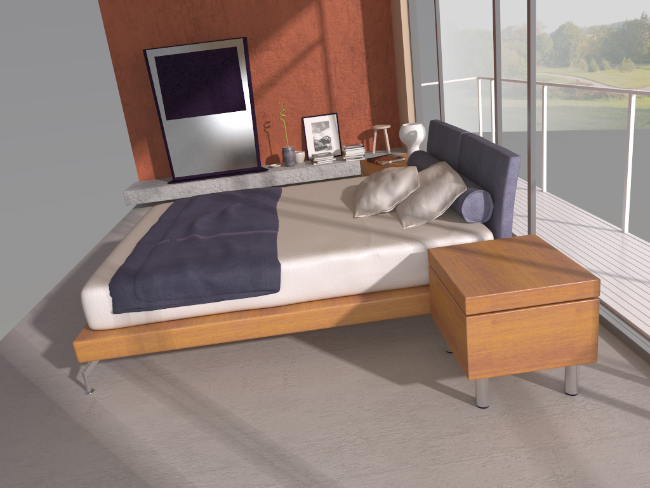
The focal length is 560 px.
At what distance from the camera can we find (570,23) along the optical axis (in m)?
20.5

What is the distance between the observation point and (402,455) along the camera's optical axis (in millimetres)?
2267

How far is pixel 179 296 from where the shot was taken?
2908 millimetres

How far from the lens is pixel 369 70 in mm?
7162

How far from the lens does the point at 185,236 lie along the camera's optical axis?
3.46 m

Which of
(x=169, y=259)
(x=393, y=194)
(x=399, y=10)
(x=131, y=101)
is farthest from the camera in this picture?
(x=131, y=101)

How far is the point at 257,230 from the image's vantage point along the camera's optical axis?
3433 mm

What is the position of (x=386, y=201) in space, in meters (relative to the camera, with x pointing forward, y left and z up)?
(3.56, -0.39, 0.27)

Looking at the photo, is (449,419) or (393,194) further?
(393,194)

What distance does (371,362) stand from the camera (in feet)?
9.73

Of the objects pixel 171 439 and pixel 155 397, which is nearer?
pixel 171 439

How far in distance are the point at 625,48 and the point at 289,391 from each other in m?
21.5

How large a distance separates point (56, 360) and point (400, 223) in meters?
2.23

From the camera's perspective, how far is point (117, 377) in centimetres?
314

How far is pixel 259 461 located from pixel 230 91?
522cm

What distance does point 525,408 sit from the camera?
8.06ft

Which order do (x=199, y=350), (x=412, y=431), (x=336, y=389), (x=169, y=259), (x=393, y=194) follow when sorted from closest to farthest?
(x=412, y=431), (x=336, y=389), (x=169, y=259), (x=199, y=350), (x=393, y=194)

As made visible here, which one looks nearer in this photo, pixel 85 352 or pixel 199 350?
pixel 85 352

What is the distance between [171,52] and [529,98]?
4.45m

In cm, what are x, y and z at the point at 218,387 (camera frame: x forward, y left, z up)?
(291, 55, -74)

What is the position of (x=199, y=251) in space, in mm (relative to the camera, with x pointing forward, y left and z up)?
(3146, 701, -44)

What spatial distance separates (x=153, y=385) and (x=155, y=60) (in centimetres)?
471

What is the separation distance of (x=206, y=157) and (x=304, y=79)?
1.60 meters
